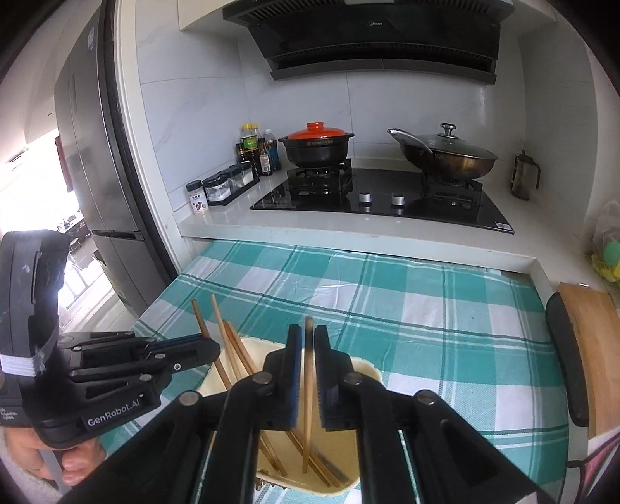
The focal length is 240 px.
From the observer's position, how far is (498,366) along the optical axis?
10.21 inches

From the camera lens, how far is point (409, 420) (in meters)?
0.064

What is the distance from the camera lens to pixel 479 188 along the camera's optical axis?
1.744 feet

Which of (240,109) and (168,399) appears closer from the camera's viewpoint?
(168,399)

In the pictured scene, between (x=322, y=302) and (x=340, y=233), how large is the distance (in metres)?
0.173

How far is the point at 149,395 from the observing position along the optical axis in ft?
0.294

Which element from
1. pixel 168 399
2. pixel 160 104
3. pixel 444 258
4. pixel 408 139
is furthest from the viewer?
pixel 160 104

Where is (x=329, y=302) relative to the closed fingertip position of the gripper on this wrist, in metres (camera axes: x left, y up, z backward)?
(-0.042, -0.027, -0.305)

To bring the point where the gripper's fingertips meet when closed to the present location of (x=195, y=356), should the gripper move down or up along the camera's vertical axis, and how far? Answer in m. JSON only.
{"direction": "down", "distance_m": 0.025}

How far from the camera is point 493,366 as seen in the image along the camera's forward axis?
263 millimetres

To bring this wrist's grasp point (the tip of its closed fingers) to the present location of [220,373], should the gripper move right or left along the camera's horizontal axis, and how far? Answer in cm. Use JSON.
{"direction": "left", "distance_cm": 8.4}

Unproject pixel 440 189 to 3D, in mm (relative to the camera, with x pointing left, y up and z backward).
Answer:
(-391, 226, -582)

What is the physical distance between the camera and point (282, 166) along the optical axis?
3.455 feet

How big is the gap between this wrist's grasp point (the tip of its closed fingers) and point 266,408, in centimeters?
6.2

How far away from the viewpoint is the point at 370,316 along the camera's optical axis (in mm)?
394

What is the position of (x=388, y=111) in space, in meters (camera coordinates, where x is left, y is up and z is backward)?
(-0.333, 0.629, -0.767)

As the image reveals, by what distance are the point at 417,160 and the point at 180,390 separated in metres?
0.760

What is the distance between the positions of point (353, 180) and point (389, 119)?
1.116 feet

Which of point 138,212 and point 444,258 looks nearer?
point 444,258

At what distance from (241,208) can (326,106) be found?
0.588m

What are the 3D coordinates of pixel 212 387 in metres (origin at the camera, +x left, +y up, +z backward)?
(0.091, -0.118, -0.200)

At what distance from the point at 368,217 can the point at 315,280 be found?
21.3cm

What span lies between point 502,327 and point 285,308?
1.356ft

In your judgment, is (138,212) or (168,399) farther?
(138,212)

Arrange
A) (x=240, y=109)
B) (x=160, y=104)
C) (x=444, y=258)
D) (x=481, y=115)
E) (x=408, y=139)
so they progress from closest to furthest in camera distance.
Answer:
1. (x=408, y=139)
2. (x=444, y=258)
3. (x=160, y=104)
4. (x=481, y=115)
5. (x=240, y=109)

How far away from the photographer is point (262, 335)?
15.47 inches

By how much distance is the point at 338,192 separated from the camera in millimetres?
702
